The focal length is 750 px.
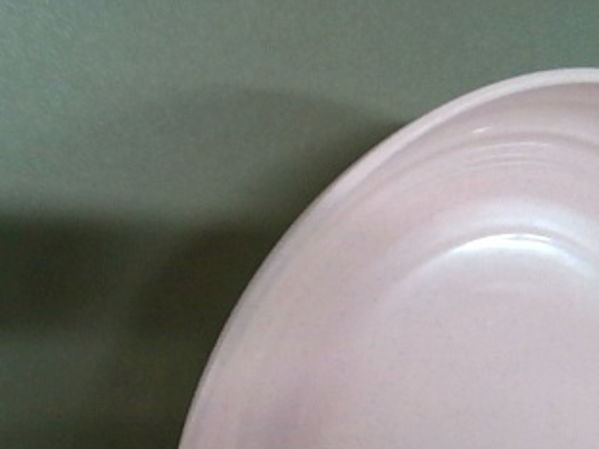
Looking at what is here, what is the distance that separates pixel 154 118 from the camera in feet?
0.647

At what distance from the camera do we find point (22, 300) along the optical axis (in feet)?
0.621

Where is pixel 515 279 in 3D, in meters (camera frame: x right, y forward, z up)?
(0.059, 0.212, -0.015)

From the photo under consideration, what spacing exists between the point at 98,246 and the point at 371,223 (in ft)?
0.236

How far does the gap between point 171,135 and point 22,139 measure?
0.039 m

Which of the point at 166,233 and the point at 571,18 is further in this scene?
the point at 571,18

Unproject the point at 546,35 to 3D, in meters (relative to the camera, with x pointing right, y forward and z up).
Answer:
(0.075, 0.239, 0.058)

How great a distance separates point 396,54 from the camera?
0.727 ft

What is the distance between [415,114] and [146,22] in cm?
8.3

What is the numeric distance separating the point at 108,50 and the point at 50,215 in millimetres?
45

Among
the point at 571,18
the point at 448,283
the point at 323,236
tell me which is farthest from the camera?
the point at 571,18

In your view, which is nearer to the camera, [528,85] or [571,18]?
[528,85]

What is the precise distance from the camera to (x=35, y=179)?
187mm

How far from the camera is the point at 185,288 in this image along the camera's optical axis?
20.6 cm

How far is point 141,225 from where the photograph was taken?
0.653 ft

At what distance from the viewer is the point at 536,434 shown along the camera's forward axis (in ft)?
0.713

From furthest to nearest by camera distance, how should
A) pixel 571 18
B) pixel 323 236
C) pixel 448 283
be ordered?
pixel 571 18
pixel 448 283
pixel 323 236

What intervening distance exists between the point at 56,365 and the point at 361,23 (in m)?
0.128

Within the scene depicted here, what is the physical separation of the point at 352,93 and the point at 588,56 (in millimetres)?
82

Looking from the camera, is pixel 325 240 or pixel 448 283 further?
pixel 448 283

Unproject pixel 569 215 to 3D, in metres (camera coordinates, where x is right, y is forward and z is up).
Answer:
(0.074, 0.214, 0.002)

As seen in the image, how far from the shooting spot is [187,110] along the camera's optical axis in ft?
0.657

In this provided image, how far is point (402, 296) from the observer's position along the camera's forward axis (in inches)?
7.89
